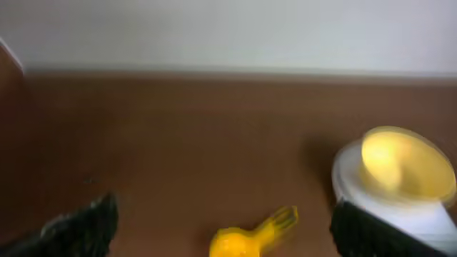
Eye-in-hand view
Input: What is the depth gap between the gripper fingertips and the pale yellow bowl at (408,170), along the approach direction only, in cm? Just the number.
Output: 23.0
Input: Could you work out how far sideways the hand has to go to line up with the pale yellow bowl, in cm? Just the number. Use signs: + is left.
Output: -28.8
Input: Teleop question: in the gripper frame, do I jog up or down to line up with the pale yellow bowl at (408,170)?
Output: down
